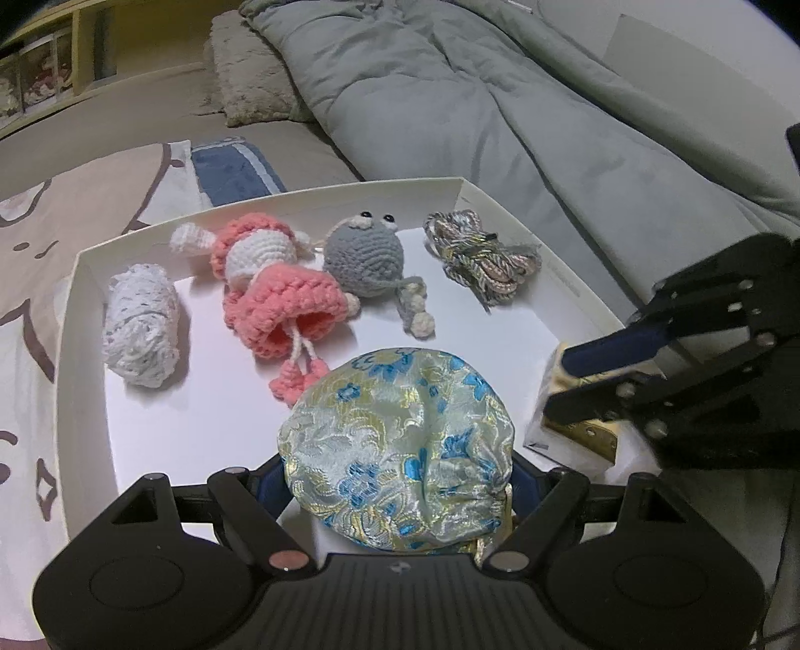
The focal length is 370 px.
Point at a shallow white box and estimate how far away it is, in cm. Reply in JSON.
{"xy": [90, 279], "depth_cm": 17.5}
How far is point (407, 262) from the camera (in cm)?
28.1
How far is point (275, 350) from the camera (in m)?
0.197
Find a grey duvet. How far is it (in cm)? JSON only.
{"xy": [499, 99], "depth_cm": 32.5}
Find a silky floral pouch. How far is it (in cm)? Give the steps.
Pixel: (400, 439)
Edge pixels: (279, 432), (512, 464)
Size in the image = √((512 − 279)² + (464 − 432)²) = 235 px
True size ≈ 8.2 cm
Depth = focal length × true size / size in the image = 370 × 8.2 / 235 = 12.9 cm
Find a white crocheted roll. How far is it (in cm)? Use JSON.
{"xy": [139, 330], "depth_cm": 15.8}
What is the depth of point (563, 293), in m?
0.254
